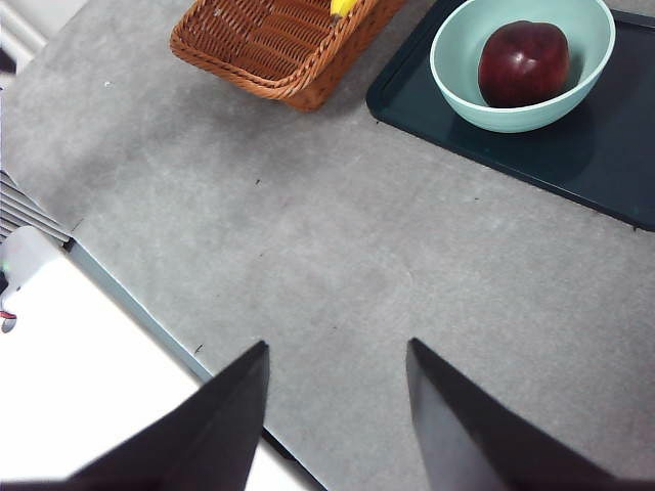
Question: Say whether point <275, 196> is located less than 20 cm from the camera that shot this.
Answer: no

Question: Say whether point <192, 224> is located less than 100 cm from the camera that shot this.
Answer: yes

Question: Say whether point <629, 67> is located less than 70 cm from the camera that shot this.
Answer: yes

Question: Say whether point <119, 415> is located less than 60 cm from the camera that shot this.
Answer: yes

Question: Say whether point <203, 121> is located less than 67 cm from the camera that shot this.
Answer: yes

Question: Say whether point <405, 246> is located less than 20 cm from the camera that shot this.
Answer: no

